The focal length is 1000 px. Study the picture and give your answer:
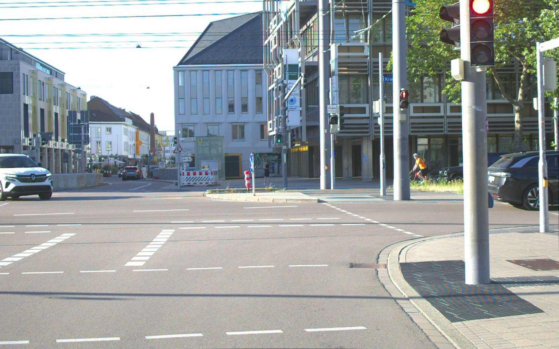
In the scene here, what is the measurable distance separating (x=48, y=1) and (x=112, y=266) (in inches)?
864

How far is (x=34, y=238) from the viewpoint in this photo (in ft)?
60.7

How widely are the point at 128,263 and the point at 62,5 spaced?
2149 cm

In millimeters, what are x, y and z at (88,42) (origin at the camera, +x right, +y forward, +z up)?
(-6939, 36657, 4705)

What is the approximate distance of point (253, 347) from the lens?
7934mm

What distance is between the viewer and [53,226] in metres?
21.5

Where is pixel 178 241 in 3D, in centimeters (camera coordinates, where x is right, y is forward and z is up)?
(-176, 1778, -125)

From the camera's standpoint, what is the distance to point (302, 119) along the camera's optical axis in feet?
219

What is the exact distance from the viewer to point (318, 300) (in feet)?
34.0

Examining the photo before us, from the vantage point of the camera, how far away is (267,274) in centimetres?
1263

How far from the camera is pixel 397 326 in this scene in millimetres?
8923

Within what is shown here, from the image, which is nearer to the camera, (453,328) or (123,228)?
(453,328)

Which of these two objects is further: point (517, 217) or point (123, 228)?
point (517, 217)

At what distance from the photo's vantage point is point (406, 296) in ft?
36.0

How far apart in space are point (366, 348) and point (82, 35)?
2725 cm

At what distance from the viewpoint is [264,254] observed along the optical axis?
15.1m

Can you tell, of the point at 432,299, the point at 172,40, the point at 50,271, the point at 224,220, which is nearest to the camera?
the point at 432,299

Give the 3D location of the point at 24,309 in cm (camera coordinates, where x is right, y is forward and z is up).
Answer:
(-248, 977, -135)

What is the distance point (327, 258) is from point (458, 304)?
467 centimetres

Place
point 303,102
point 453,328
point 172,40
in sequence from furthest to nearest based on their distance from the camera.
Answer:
point 303,102 → point 172,40 → point 453,328

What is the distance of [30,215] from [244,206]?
566 cm

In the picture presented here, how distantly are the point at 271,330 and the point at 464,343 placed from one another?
5.44 ft

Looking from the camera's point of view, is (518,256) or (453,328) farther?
(518,256)
